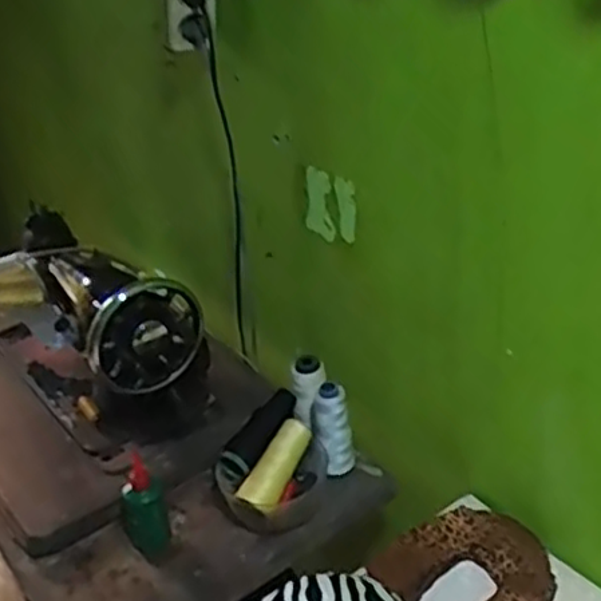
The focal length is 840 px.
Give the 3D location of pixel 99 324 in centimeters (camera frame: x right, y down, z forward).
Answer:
(-21.6, 2.6, 91.0)

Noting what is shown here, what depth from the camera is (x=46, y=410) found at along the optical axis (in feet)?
3.61

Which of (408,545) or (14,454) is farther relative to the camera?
(14,454)

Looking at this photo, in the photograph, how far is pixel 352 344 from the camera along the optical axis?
3.395 ft

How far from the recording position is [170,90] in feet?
3.77

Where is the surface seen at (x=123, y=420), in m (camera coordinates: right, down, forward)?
(-0.220, 0.150, 1.055)

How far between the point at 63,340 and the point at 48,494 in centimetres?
31.7

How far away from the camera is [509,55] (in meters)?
0.64

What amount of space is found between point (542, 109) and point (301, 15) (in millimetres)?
304

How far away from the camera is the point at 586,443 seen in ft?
2.49

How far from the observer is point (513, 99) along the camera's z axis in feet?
2.14

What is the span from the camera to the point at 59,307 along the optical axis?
47.69 inches

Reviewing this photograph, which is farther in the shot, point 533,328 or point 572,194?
point 533,328

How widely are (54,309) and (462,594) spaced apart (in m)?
0.71

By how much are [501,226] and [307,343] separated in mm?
413

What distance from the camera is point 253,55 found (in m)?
0.92

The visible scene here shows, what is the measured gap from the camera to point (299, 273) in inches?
41.05

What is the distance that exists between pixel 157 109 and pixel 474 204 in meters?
0.59

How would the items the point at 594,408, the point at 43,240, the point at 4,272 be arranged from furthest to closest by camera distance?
the point at 4,272
the point at 43,240
the point at 594,408

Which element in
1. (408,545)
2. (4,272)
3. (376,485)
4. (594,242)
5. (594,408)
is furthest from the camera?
(4,272)

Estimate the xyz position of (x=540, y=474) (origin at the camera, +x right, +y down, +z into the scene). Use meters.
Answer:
(0.232, 0.168, 0.811)

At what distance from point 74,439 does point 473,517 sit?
1.625 ft
